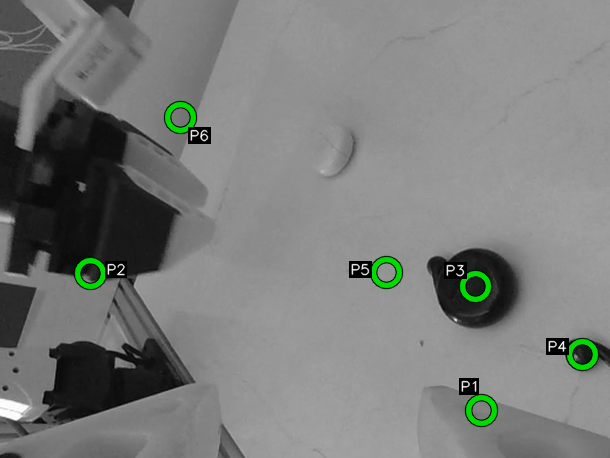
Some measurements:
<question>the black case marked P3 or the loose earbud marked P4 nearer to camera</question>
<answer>the loose earbud</answer>
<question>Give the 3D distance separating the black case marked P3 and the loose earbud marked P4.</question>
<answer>66 millimetres</answer>
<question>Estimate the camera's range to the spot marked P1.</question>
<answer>77 millimetres</answer>
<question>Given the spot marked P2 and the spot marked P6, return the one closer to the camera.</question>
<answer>the spot marked P2</answer>
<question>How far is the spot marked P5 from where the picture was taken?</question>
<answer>354 millimetres</answer>
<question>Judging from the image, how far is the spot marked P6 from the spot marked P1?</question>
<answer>807 millimetres</answer>
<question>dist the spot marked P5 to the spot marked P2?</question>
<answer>210 millimetres</answer>
